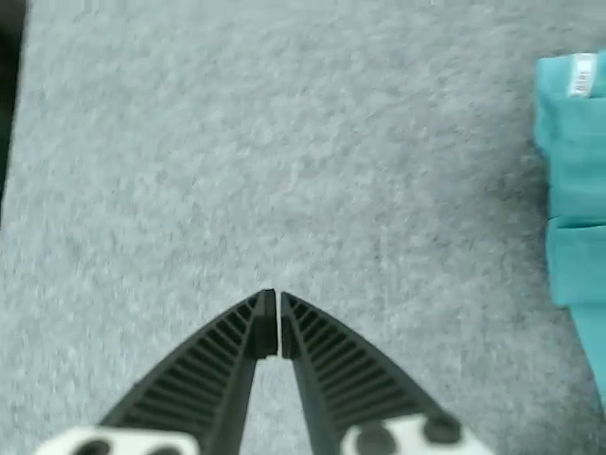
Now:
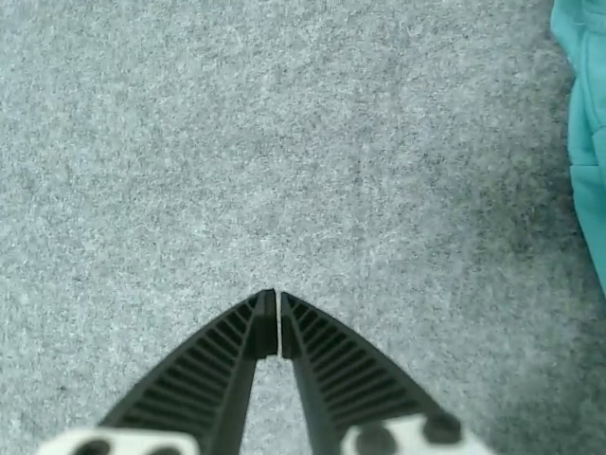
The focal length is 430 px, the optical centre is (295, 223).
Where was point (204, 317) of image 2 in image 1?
hidden
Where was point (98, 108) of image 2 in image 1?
[141, 184]
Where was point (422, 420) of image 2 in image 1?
on the gripper
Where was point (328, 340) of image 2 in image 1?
on the gripper
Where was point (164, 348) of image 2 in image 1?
hidden
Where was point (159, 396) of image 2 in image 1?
on the gripper
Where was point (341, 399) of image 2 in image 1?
on the gripper
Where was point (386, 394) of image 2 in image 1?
on the gripper
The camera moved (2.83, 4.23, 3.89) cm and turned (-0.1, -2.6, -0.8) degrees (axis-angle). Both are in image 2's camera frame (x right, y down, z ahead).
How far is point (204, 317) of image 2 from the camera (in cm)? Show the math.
Match in image 1: hidden, so can't triangulate
Depth ≈ 25.4 cm
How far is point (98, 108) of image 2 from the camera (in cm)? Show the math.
Match in image 1: (141, 184)
Lens distortion: small
With the camera's turn undone = (141, 184) rotated by (0.1, 2.6, 0.8) degrees = (163, 182)
Disparity in y = 182 − 108 = 74 px
Pixels from centre = 182 − 223 = -41 px
Depth = (focal length × move down − pixels from centre × move ahead) / disparity = (430 × 4.23 − (-41) × 3.89) / 74 = (1818.9 − (-159.49)) / 74 = 1978.39 / 74 = 26.7 cm
